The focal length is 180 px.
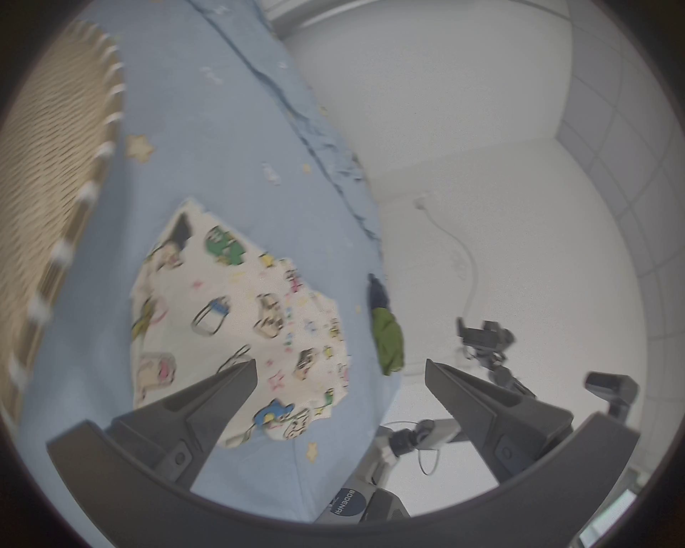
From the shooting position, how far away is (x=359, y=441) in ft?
1.229

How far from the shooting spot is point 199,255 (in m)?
0.144

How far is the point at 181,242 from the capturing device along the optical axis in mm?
130

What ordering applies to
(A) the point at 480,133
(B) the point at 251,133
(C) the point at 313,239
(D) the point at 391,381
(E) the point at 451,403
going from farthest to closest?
(A) the point at 480,133 → (D) the point at 391,381 → (C) the point at 313,239 → (B) the point at 251,133 → (E) the point at 451,403

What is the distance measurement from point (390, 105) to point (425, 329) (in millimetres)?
1773

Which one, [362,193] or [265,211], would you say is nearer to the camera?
[265,211]

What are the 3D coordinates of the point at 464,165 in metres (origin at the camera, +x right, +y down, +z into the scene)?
(1.195, -1.059, 1.437)

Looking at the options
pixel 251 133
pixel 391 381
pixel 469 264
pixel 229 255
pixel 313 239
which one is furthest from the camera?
pixel 469 264

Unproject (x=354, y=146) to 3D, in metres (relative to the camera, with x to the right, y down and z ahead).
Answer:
(0.118, -1.196, 1.530)

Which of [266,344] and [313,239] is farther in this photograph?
[313,239]

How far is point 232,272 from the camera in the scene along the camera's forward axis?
171mm

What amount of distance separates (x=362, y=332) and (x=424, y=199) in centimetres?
137.6

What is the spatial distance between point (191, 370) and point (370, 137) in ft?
6.329

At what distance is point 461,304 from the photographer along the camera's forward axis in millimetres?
1105

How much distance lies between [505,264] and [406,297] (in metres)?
0.781

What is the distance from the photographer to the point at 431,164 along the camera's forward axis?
1589 mm

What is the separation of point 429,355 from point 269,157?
4.294 feet

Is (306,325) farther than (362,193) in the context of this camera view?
No

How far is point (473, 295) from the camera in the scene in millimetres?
1090

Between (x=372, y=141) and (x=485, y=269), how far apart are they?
57.61 inches

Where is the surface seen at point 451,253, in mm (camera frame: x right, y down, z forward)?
(801, -151, 1235)

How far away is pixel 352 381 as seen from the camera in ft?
1.423

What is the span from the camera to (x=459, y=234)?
125.7 cm
